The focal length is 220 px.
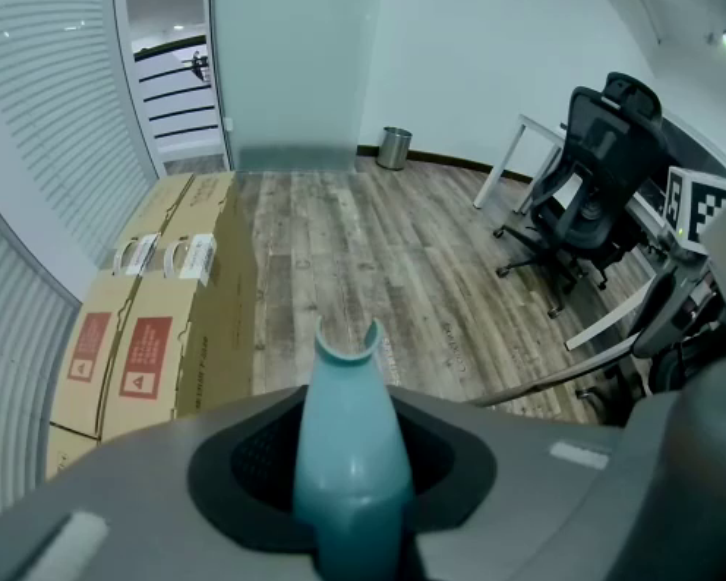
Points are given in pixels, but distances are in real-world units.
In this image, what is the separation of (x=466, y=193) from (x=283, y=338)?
5.785ft

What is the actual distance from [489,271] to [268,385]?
3.945 ft

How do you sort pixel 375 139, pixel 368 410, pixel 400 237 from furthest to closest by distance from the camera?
pixel 375 139 → pixel 400 237 → pixel 368 410

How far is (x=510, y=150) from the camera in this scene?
45.28 inches

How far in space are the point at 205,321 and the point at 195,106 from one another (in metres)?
2.01

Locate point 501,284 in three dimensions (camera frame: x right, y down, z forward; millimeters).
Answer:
(756, -25, 1117)

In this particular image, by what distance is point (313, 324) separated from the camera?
787 millimetres

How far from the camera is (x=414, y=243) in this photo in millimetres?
1155

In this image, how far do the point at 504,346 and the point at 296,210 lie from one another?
1245 millimetres

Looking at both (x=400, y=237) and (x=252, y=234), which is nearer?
(x=252, y=234)

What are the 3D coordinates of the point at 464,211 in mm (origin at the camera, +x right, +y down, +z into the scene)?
(748, -563, 1484)

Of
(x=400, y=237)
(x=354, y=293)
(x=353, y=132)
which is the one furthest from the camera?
(x=353, y=132)

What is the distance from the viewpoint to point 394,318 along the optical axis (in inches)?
34.17

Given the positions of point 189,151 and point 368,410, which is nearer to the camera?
point 368,410

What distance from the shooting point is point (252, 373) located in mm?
629

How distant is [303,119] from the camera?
114.2cm

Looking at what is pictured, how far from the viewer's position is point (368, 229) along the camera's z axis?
1155 mm

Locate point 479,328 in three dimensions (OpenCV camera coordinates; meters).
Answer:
(0.512, 0.170, 0.920)

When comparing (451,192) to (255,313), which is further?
(451,192)

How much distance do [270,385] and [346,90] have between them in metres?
1.61

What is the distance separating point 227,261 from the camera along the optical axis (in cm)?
45.8

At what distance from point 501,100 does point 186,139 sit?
9.261 ft

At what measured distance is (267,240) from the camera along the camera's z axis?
0.97 m
